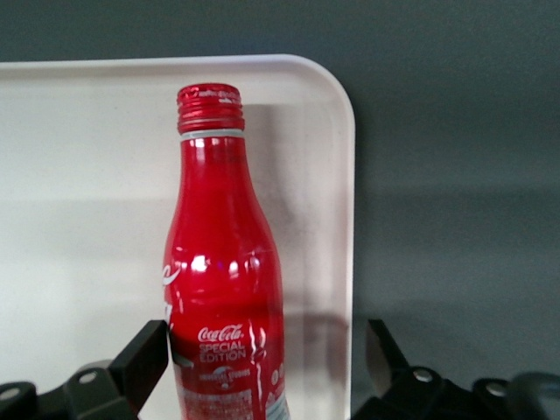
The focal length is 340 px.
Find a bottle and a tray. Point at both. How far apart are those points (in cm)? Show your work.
Bottle: pixel (223, 263), depth: about 12.7 cm
Tray: pixel (88, 175), depth: about 18.1 cm
Offset across the image: about 9.1 cm
Depth offset = 18.1 - 12.7 = 5.4 cm
Straight-line distance = sqrt(offset across the image^2 + depth offset^2) = sqrt(9.1^2 + 5.4^2) = 10.6 cm
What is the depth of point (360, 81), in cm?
17.1
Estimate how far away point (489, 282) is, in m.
0.178
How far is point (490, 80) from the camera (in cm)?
16.9
